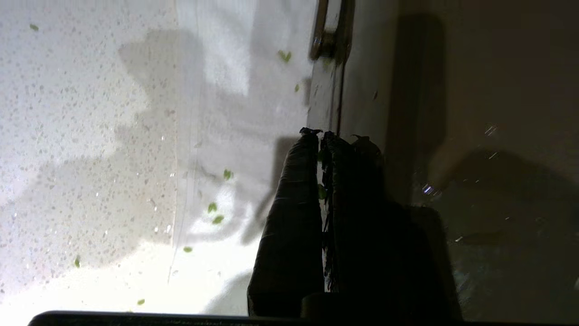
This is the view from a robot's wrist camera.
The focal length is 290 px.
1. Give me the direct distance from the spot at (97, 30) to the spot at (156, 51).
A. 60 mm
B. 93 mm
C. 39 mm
A
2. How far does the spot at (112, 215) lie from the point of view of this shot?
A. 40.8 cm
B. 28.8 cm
B
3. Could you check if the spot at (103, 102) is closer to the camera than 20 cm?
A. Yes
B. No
B
